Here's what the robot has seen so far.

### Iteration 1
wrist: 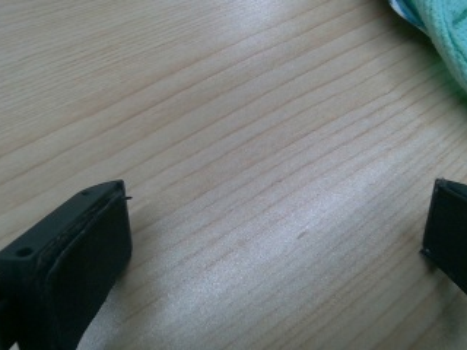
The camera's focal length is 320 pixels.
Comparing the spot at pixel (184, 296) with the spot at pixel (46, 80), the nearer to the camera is the spot at pixel (184, 296).
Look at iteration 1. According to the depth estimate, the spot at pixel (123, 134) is 4.7 in from the camera.

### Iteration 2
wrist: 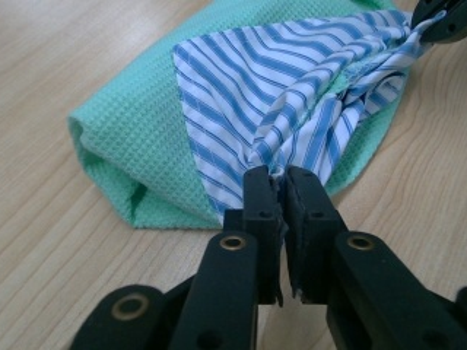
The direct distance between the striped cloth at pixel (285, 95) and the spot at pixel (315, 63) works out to 1.3 in.
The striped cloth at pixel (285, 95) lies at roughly 5.4 in from the camera.

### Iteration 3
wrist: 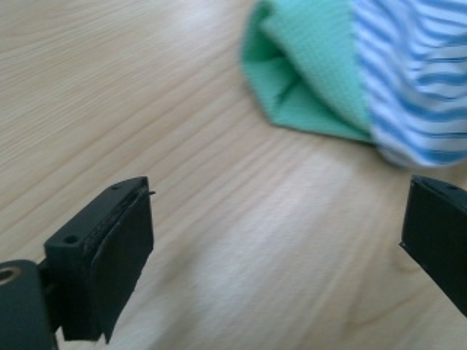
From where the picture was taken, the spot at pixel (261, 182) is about 5.4 in away.
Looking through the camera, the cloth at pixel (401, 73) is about 5.8 in away.
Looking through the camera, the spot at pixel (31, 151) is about 5.9 in away.
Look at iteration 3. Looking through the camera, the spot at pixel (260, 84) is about 5.9 in away.
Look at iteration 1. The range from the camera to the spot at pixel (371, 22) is 5.5 in.
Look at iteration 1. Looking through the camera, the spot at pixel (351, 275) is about 3.7 in away.
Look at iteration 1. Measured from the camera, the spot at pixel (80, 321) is 2.6 in away.
